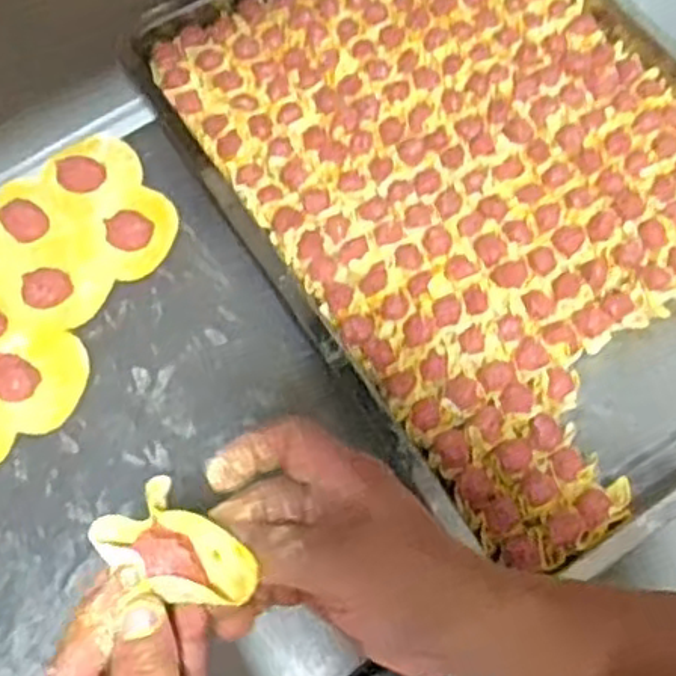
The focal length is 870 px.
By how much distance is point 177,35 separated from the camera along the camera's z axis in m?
0.782

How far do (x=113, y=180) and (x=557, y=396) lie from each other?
406 millimetres

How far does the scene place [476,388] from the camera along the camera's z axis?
607 mm

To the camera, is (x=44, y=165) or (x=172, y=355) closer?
(x=172, y=355)

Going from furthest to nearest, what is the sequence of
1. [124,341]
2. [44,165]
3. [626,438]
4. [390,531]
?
[44,165]
[124,341]
[626,438]
[390,531]

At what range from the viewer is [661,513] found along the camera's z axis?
0.540 m

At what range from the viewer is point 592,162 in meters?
0.678

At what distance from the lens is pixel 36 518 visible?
635 mm

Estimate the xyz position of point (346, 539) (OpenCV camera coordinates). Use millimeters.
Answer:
(4, 87, 378)

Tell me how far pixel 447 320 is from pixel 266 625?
243 mm

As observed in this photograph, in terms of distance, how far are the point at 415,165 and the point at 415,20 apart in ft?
0.509

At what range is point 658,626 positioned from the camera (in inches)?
14.69

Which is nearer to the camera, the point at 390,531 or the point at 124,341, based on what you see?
the point at 390,531

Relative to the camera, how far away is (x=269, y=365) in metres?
0.665

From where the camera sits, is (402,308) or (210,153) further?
(210,153)

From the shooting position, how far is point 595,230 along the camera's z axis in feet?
2.137

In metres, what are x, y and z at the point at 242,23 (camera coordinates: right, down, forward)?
(-0.082, -0.275, 0.777)

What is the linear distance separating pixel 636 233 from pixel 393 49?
266 millimetres

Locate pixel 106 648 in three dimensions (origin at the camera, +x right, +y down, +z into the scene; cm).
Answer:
(-9.2, 12.4, 35.8)

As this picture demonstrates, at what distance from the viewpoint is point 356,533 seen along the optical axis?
14.91 inches

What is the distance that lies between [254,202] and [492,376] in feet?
0.773

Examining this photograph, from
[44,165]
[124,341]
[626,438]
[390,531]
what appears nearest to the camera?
[390,531]

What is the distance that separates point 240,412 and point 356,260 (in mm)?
143
